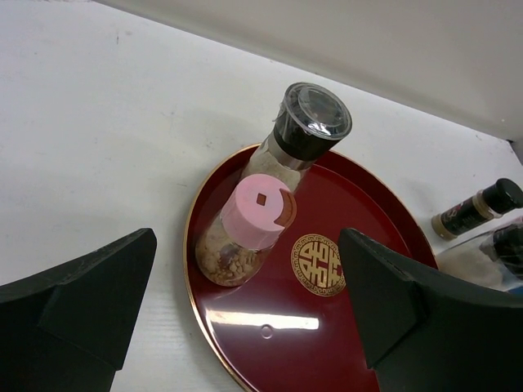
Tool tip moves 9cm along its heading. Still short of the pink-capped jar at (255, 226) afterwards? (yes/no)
No
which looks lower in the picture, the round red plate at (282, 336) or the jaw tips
The round red plate at (282, 336)
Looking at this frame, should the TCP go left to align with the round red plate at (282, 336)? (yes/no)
No
